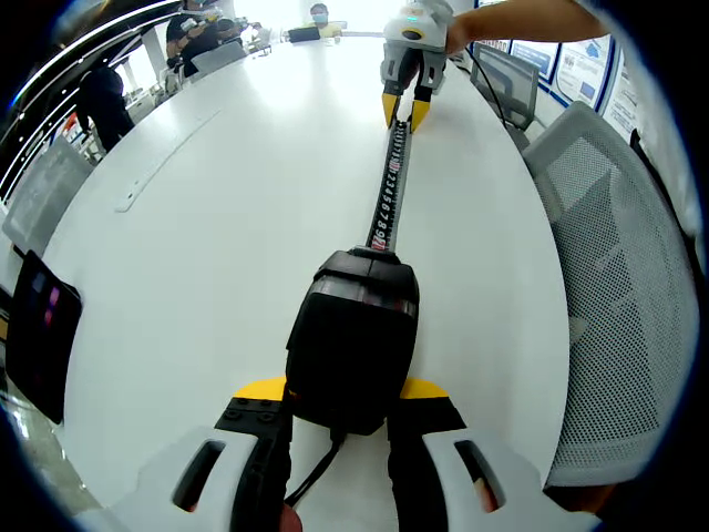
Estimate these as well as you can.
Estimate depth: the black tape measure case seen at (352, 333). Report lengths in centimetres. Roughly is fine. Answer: About 7 cm.
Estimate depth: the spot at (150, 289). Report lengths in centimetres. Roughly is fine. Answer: About 18 cm.
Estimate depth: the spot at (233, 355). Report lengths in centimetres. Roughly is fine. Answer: About 15 cm.
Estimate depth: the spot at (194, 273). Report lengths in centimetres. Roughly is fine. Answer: About 19 cm.
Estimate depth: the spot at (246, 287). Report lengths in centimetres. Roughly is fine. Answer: About 18 cm.
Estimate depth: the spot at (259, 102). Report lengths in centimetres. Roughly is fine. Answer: About 37 cm.
